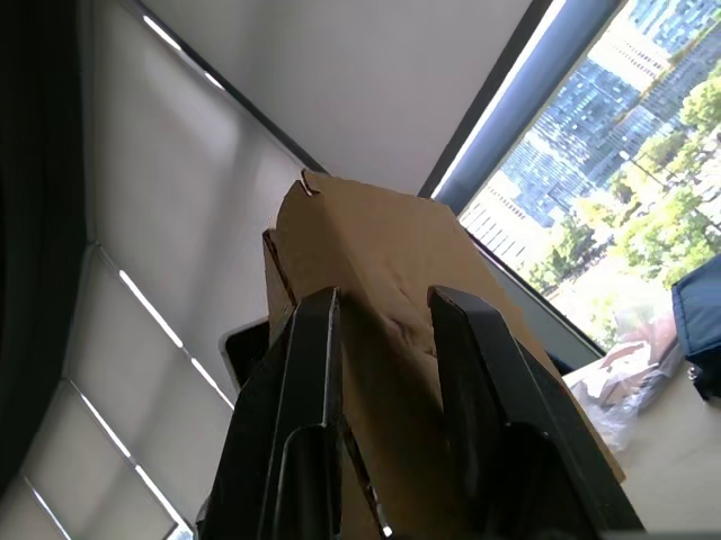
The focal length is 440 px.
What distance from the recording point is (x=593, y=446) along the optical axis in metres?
0.062

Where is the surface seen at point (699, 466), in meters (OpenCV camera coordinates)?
(0.292, 0.169, 0.383)

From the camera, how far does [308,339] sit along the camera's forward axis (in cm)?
7.5

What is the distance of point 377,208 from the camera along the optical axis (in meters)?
0.139

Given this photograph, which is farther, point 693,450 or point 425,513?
point 693,450

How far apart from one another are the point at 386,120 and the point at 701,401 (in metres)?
0.721

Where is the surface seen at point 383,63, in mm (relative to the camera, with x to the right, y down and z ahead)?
(37, -409, 856)

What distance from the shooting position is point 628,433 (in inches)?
19.55

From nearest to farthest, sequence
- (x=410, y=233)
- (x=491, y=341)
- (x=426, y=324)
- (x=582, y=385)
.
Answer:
1. (x=491, y=341)
2. (x=426, y=324)
3. (x=410, y=233)
4. (x=582, y=385)

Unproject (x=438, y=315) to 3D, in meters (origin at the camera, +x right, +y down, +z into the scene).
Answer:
(0.015, 0.009, 0.091)

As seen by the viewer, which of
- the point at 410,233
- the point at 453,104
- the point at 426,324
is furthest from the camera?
the point at 453,104

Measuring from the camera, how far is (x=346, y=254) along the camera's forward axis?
0.112 m

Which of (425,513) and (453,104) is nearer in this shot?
(425,513)

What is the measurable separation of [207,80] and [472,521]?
127.1 centimetres

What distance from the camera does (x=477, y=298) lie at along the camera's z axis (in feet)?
0.289

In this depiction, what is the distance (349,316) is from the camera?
0.105 m

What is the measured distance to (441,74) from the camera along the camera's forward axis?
0.810m

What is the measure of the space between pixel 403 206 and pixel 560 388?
9.8cm

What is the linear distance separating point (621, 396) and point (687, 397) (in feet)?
0.245

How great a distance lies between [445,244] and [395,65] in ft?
2.599

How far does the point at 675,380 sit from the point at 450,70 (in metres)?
0.608

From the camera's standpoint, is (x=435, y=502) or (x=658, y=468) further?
(x=658, y=468)

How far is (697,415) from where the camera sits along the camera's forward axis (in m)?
0.433
